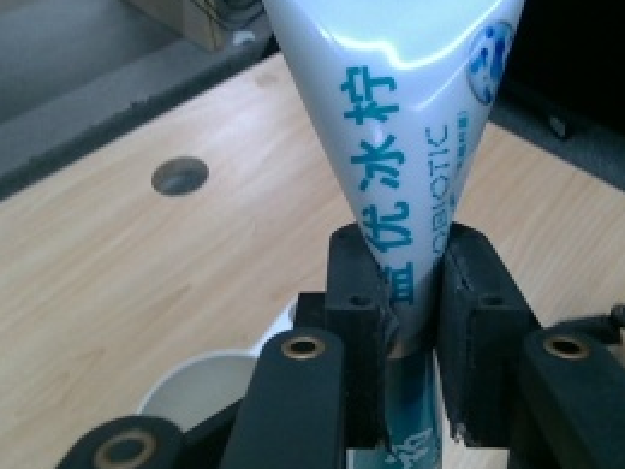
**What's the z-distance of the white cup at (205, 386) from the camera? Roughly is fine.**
I'd say 26 centimeters.

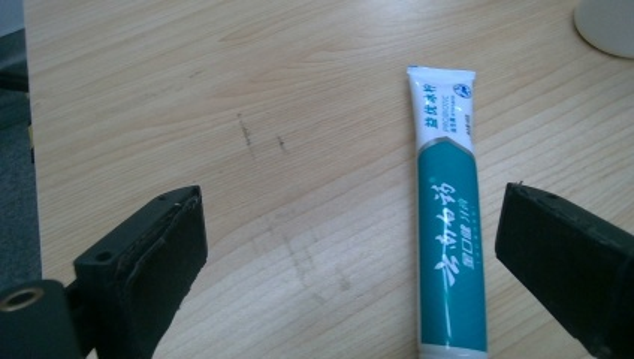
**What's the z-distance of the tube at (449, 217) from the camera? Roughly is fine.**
I'd say 17 centimeters.

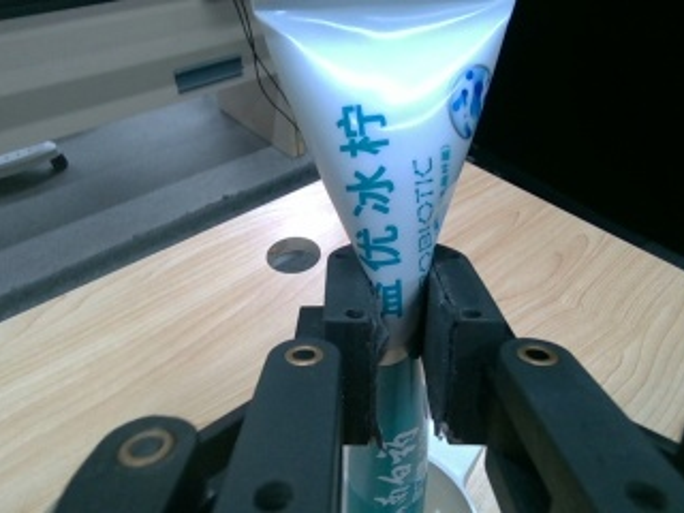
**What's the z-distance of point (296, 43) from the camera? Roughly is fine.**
I'd say 7 centimeters.

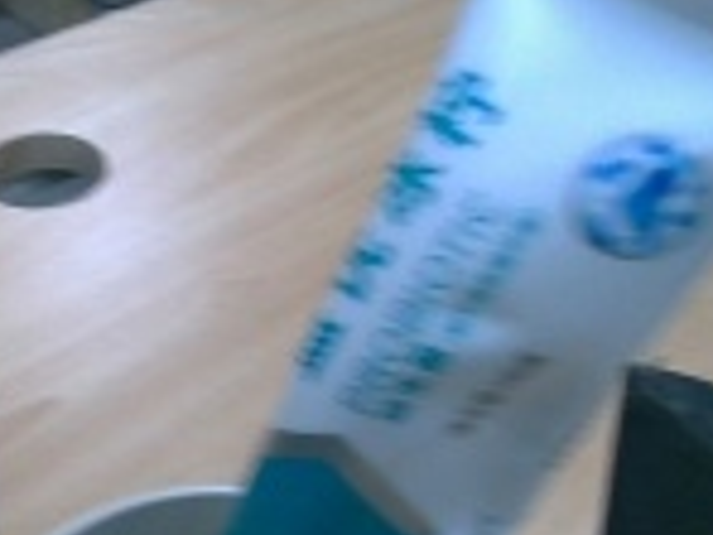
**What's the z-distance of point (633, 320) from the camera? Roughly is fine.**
I'd say 11 centimeters.

